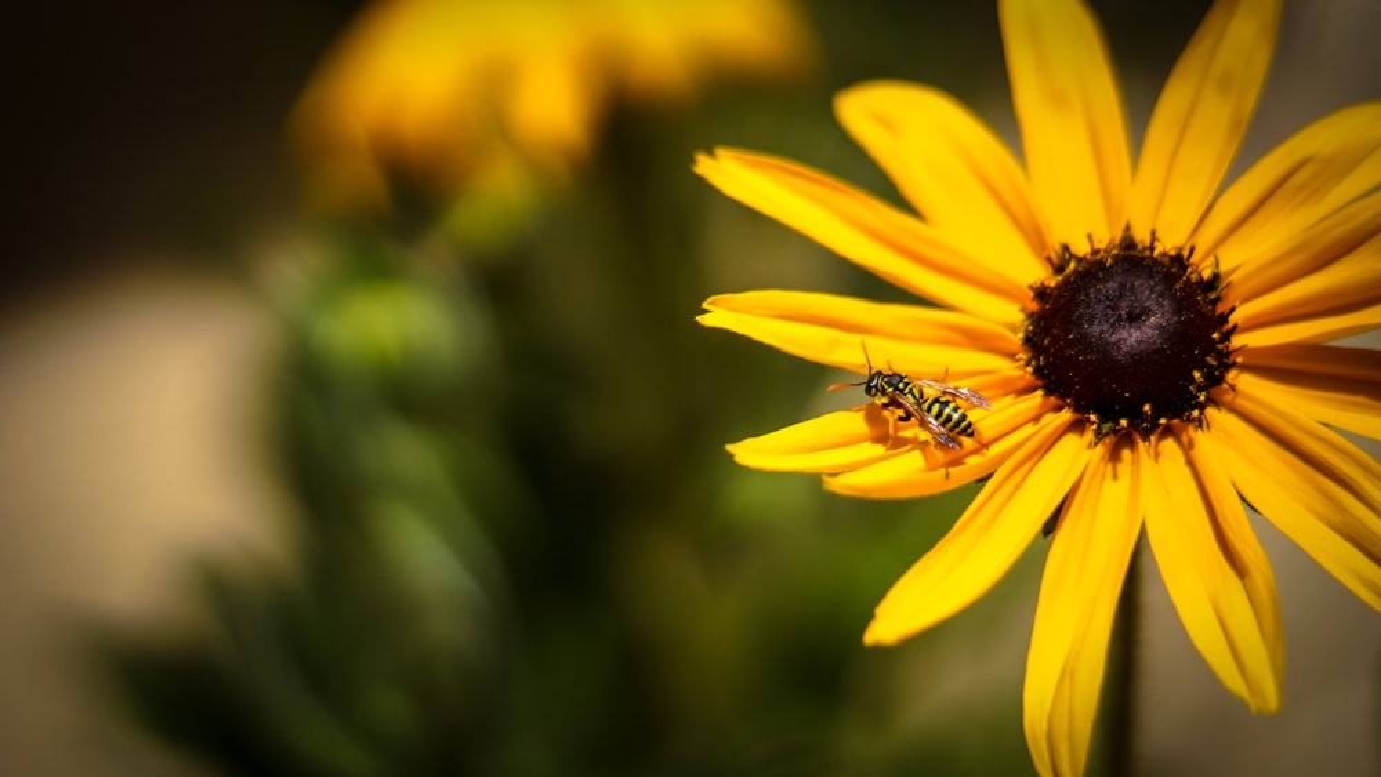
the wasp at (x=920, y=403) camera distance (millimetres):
144
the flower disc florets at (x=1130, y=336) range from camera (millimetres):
148
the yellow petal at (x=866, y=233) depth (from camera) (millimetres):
155
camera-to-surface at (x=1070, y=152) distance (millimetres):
156
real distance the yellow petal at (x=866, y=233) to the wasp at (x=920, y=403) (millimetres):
18
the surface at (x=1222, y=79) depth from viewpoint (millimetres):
153
